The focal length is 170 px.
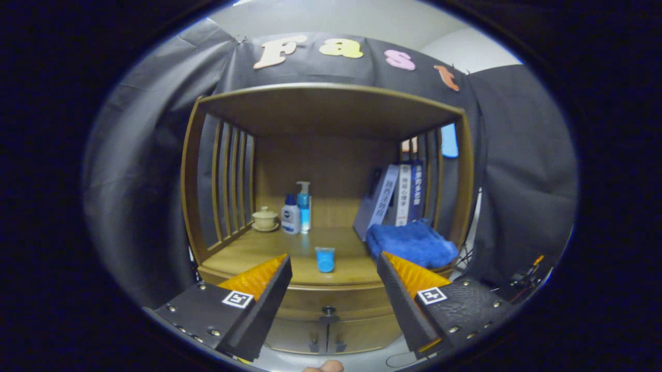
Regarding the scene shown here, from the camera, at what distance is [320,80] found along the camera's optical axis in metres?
0.587

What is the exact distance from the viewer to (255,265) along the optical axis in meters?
0.297

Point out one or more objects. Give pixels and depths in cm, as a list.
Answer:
- shallow wooden drawer (331, 299): 24.6 cm
- small blue cup (325, 259): 30.2 cm
- countertop (269, 253): 36.3 cm

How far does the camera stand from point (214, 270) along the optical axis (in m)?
0.240

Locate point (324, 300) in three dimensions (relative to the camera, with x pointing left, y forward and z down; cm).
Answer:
(2.0, 24.6, 22.3)

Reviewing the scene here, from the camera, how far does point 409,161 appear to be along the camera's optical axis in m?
0.455

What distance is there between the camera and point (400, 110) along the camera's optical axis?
0.305 meters

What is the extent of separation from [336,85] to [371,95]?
2.62 inches

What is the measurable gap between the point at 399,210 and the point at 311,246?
27.0cm

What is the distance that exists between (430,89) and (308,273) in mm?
1074

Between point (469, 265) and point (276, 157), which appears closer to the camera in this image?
point (276, 157)

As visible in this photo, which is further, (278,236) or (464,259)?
(464,259)

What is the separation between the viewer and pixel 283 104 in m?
0.298

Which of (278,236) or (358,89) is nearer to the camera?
(358,89)

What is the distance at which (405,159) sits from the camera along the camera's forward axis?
0.589m

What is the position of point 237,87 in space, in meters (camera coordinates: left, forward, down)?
(0.472, 0.548, -0.587)

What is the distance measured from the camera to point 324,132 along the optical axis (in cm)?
52.7

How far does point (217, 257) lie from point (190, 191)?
183mm
